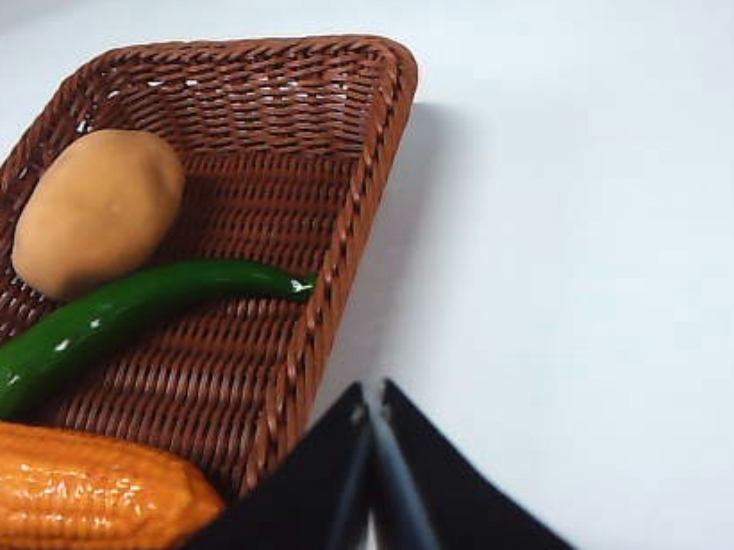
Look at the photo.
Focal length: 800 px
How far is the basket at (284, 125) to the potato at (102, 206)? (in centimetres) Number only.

12.1

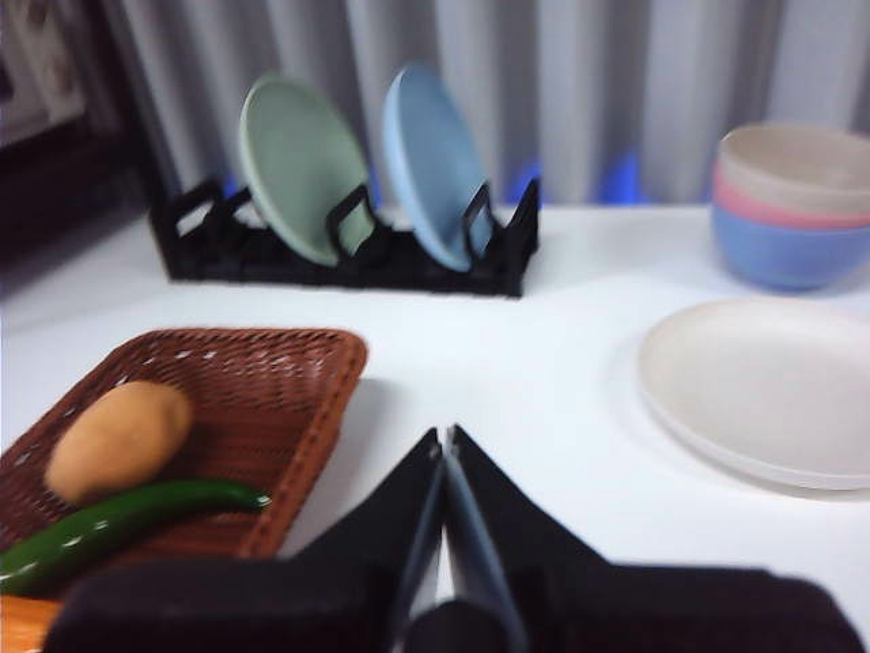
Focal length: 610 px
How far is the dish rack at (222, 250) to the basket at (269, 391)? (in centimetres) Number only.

29.4

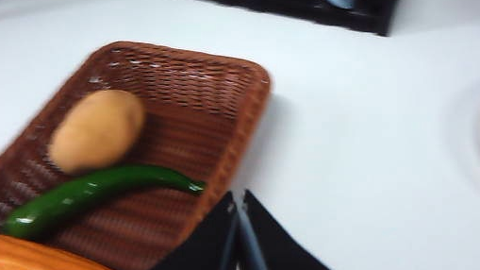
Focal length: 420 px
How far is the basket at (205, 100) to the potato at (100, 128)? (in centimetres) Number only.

12.3

